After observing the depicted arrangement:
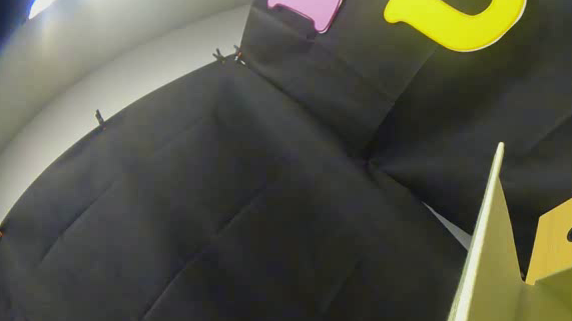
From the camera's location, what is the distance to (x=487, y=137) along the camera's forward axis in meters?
0.767

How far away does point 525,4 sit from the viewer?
1.738 ft

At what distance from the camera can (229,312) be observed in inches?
27.04

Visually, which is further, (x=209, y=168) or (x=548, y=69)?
(x=209, y=168)

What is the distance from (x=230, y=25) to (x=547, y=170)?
254.3cm

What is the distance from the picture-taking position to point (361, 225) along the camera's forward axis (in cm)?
89.4

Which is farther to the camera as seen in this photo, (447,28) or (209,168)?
(209,168)

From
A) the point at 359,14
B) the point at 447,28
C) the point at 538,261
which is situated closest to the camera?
the point at 538,261

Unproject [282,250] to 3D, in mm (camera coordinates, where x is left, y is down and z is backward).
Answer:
(15, 254, -812)

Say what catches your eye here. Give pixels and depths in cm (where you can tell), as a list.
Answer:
- lid (477, 283)
- black cloth wall (206, 254): 77.9 cm

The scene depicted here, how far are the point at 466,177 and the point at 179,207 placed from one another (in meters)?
0.832

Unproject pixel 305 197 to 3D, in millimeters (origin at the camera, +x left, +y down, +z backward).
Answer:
(-54, 119, -934)

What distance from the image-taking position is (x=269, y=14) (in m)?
1.118

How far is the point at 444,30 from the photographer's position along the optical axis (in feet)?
2.344

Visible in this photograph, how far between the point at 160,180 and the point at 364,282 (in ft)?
2.148

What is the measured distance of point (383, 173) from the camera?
1.057 meters

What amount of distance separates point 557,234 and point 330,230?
593mm

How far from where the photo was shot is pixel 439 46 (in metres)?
0.749
